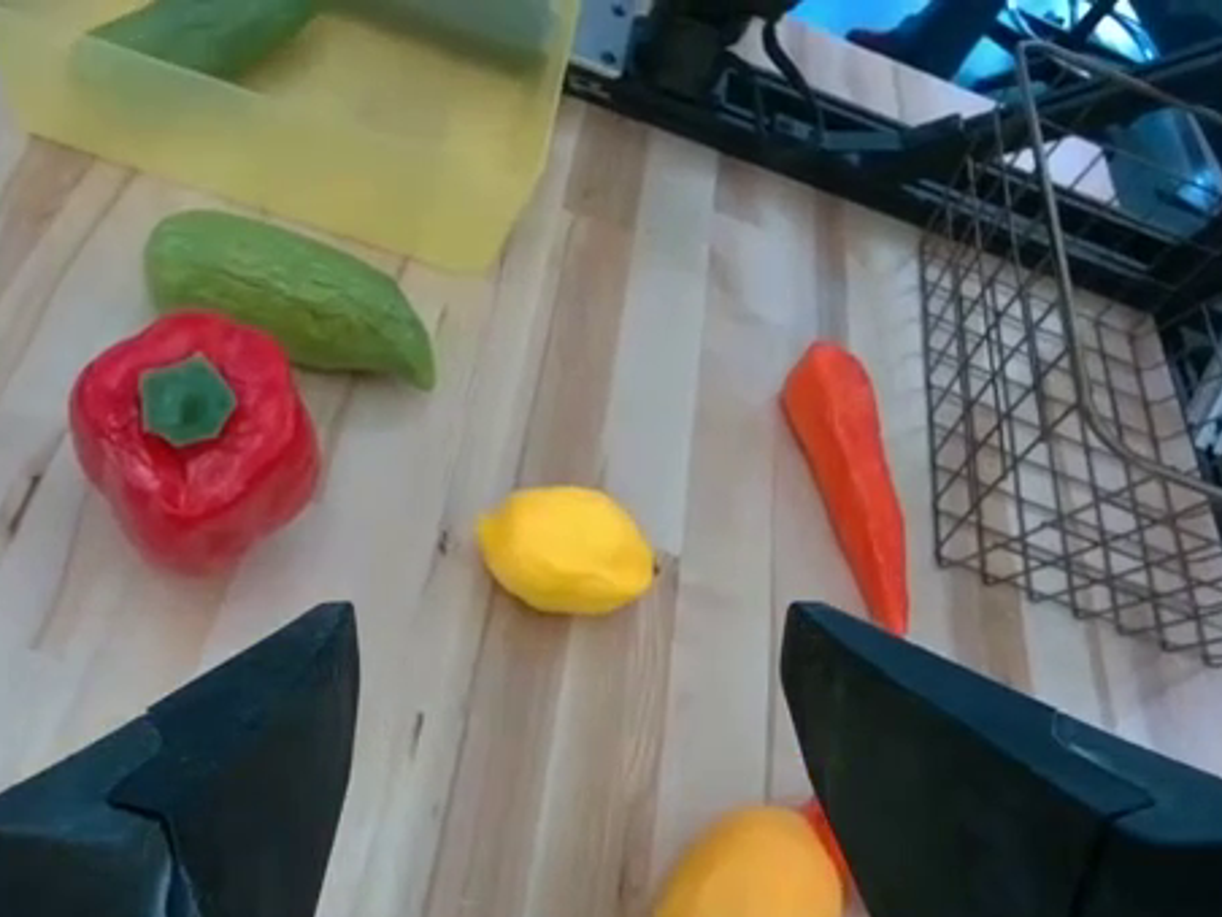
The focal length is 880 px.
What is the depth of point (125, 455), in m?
0.267
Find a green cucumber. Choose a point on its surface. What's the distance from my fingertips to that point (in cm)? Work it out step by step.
Where the fingertips would meet: at (573, 649), depth ~ 11.0 cm
Green cucumber: at (233, 266), depth ~ 34.8 cm
Ahead = object depth - fingertip depth = 34.8 - 11.0 = 23.8 cm
Right of the fingertips ~ -11.3 cm
Down from the fingertips ~ -11.1 cm
Distance = sqrt(ahead**2 + right**2 + down**2) = sqrt(23.8**2 + (-11.3)**2 + (-11.1)**2) = 28.6 cm
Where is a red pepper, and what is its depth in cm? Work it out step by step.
Pixel: (193, 431)
Edges: (134, 338), (266, 532)
Span in pixels = sqrt((266 - 134)**2 + (532 - 338)**2) = 235 px
Real span ~ 7.5 cm
Distance = focal length * real span / span in pixels = 880 * 7.5 / 235 = 28.1 cm
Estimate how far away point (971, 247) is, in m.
0.565
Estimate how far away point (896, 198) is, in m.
0.555
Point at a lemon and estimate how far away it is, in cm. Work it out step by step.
Pixel: (566, 550)
Edges: (482, 550), (650, 550)
Span in pixels = 650 - 482 = 168 px
Real span ~ 6.4 cm
Distance = focal length * real span / span in pixels = 880 * 6.4 / 168 = 33.5 cm
